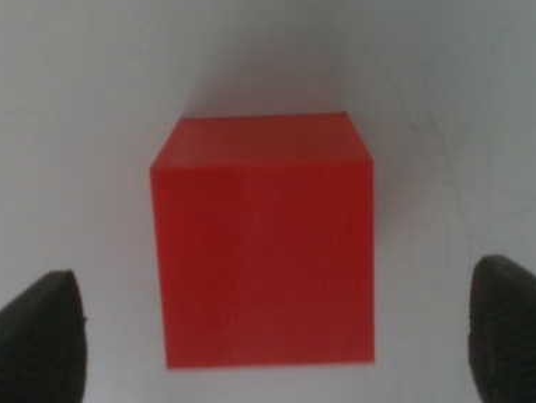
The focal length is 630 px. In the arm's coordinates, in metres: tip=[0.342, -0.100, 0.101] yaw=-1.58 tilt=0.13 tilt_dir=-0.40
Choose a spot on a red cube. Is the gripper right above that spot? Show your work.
Red cube: pixel (263, 242)
Where the gripper would land: (274, 259)
Gap right in the image ≈ -0.002 m
Gap up in the image ≈ 0.004 m
Image right, in the arm's axes = (cos(yaw), sin(yaw)) = (cos(-1.58), sin(-1.58)) = (-0.009, -1.000)
Image up, in the arm's axes = (-sin(yaw), cos(yaw)) = (1.000, -0.009)
Move = gap right * image right + gap up * image up = -0.002 * (-0.009, -1.000) + 0.004 * (1.000, -0.009) = (0.004, 0.002) m
Goal = tip + move = (0.342, -0.100) + (0.004, 0.002) = (0.346, -0.098) m
Length of the move = sqrt(0.004^2 + 0.002^2) = 0.004 m
Lined up (within 0.02 m)? 0.004 < 0.02, so yes
